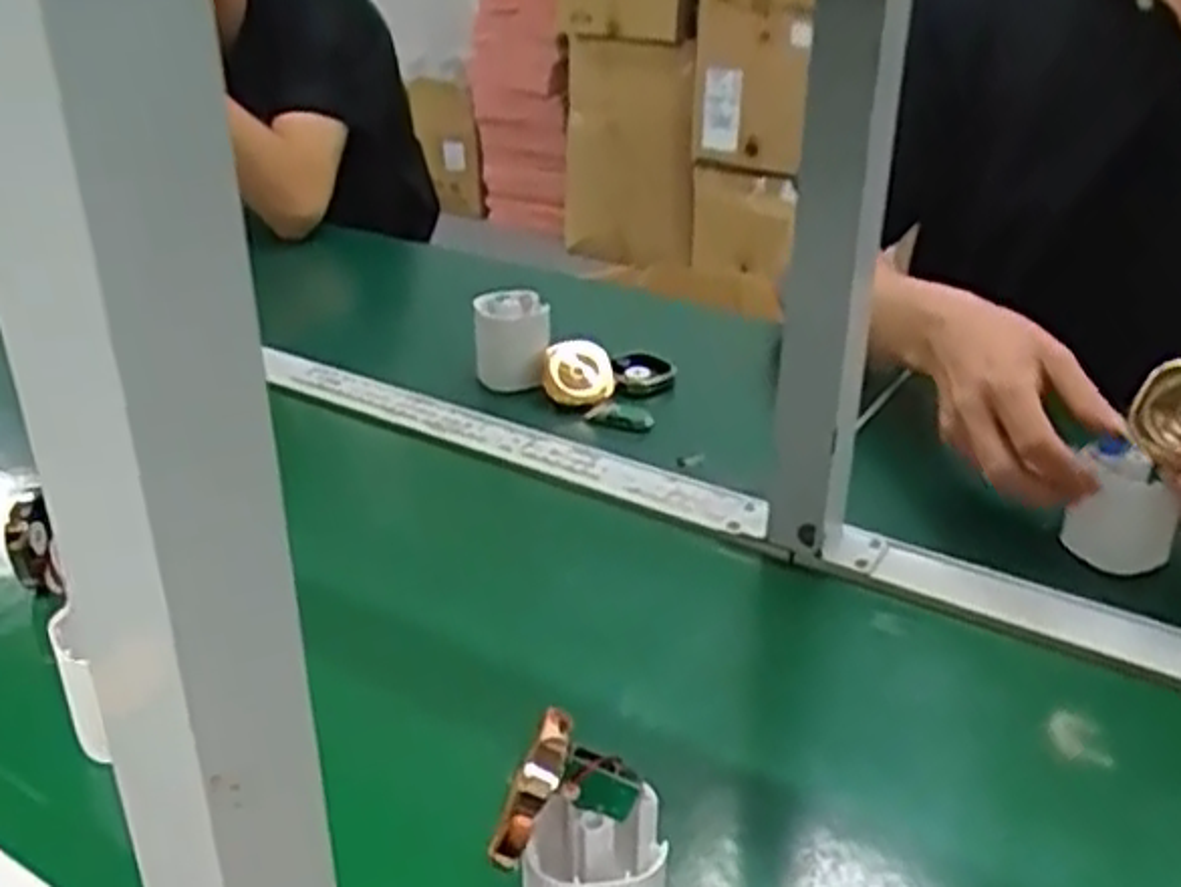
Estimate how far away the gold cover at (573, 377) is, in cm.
85.7
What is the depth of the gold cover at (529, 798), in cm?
39.1
